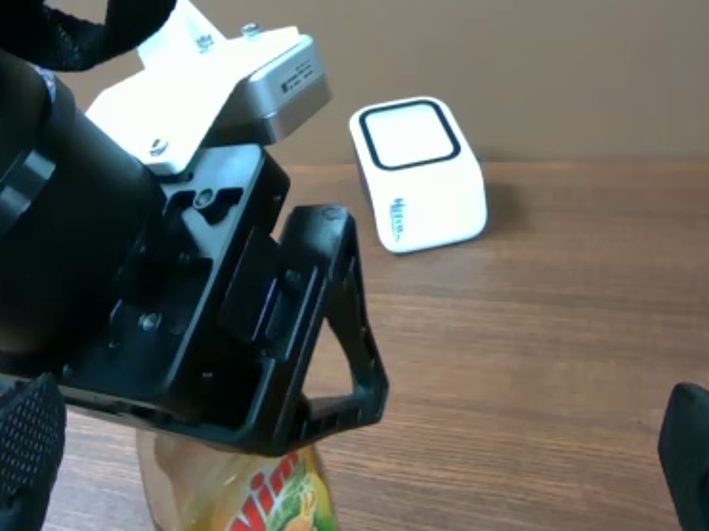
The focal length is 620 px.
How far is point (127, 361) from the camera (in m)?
0.14
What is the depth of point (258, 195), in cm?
15.3
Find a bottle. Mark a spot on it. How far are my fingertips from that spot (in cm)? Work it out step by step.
Where the fingertips would meet: pixel (360, 413), depth ≈ 9.5 cm
Bottle: pixel (218, 491), depth ≈ 18.7 cm
Forward = object depth − fingertip depth = 18.7 − 9.5 = 9.2 cm
Right of the fingertips ≈ -4.3 cm
Down from the fingertips ≈ 5.8 cm
Straight-line distance = √(forward² + right² + down²) = √(9.2² + (-4.3)² + 5.8²) = 11.7 cm
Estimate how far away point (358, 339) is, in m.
0.18
